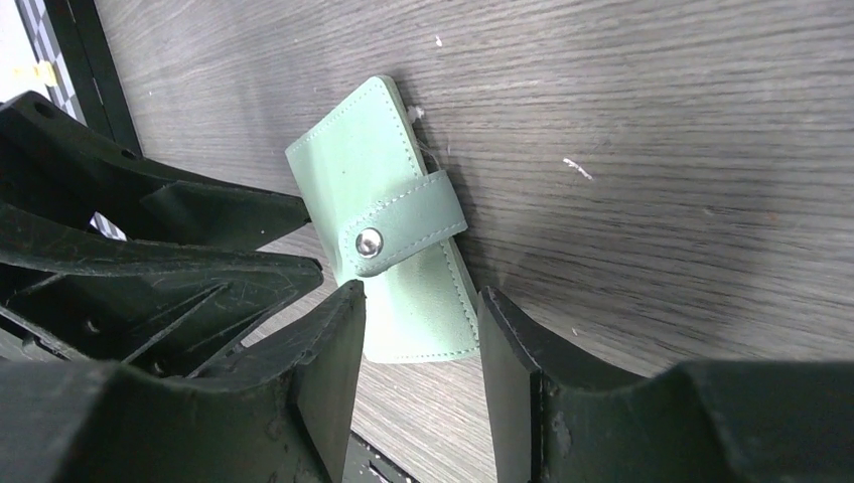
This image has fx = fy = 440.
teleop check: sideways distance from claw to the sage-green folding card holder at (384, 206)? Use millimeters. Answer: 12 left
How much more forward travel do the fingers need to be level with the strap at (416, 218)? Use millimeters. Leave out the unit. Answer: 13
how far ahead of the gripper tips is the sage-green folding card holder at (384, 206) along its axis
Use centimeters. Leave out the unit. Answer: 1.8
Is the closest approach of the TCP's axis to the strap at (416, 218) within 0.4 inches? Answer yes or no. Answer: no
